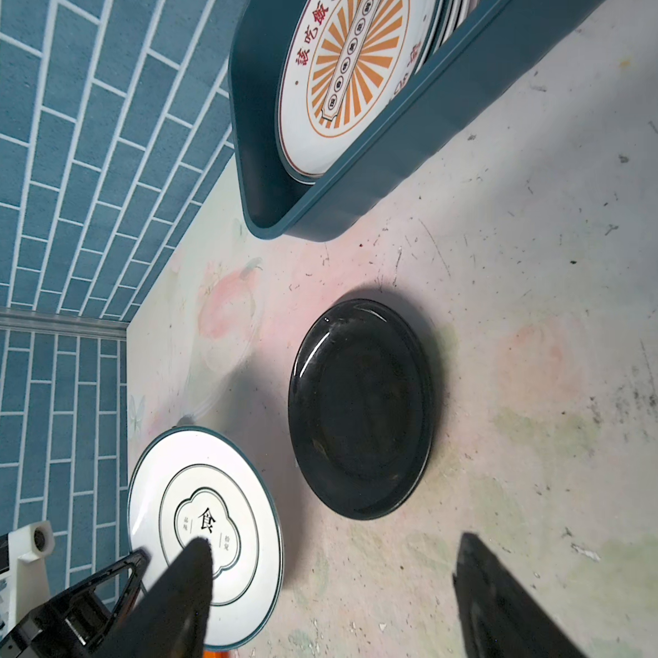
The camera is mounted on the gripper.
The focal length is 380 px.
Imagine arms parked at each side of the frame. Which arm, left or right, would need to stretch more to reach the cream plate seen at (197,492)? Format: JSON
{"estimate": "right"}
If you guide a person facing the camera toward the cream plate seen at (197,492) by clock directions, with 12 straight ahead, is it closer to 3 o'clock or 9 o'clock? Format: JSON
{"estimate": "3 o'clock"}
